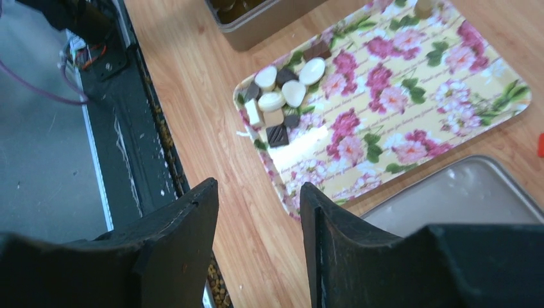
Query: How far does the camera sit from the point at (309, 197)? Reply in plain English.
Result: I'd say 11.6 cm.
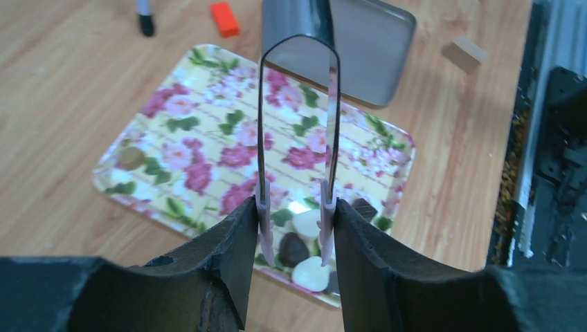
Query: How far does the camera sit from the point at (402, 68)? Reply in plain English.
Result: I'd say 40.7 cm.
